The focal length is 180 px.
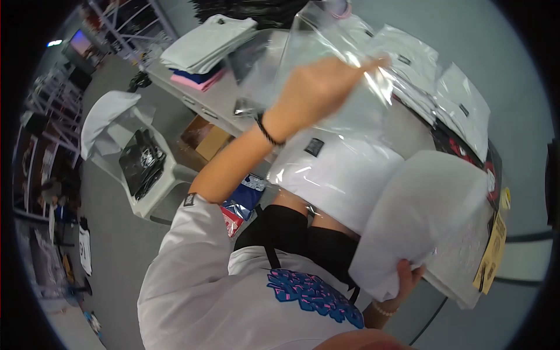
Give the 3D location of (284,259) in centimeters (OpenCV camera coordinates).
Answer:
(-0.5, 19.2, 42.9)

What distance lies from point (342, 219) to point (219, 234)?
0.814ft

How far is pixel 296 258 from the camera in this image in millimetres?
447

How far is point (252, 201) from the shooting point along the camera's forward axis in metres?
1.010

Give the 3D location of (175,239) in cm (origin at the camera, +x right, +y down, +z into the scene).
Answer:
(-14.5, 7.3, 19.5)

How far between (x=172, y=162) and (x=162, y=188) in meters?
0.122

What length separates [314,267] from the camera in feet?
1.407

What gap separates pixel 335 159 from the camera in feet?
1.202

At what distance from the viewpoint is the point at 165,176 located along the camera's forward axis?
0.663m

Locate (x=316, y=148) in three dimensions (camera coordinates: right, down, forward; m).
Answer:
(0.063, -0.075, 0.372)

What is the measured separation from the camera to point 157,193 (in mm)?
650

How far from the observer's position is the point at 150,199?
0.645 m

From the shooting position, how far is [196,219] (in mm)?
228

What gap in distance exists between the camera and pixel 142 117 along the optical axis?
2.141ft
